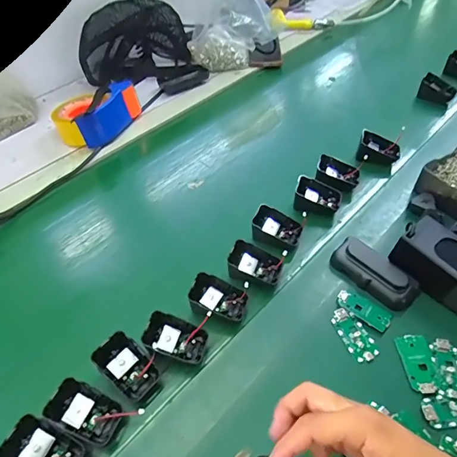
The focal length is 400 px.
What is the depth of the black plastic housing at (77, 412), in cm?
39.6
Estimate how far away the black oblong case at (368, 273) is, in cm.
50.0
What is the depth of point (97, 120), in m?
0.70
